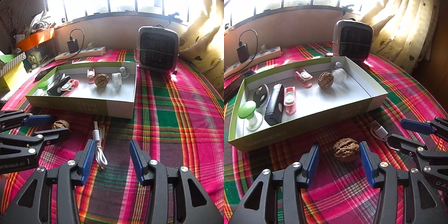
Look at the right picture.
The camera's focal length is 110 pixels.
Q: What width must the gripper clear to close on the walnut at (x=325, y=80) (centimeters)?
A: 2.8 centimetres
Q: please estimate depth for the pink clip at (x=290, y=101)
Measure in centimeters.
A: 13.5 centimetres
